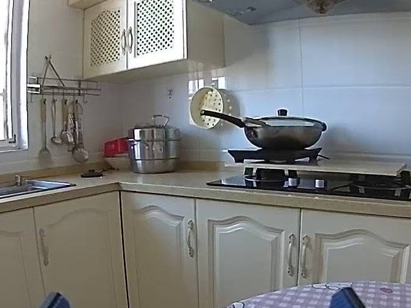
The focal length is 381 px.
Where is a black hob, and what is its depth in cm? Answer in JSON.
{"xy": [312, 185], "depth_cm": 123.8}
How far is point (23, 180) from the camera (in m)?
1.713
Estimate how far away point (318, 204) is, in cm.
110.3
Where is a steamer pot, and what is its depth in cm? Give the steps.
Location: (155, 149)
Edge pixels: (127, 144), (180, 144)
Size in the image = 180 - 127 = 53 px
Physical size: about 26.7 cm
Depth = focal length * physical size / size in the image = 381 * 26.7 / 53 = 191.9 cm
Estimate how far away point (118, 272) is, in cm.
163.3
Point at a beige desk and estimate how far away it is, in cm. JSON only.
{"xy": [171, 185], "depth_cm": 147.0}
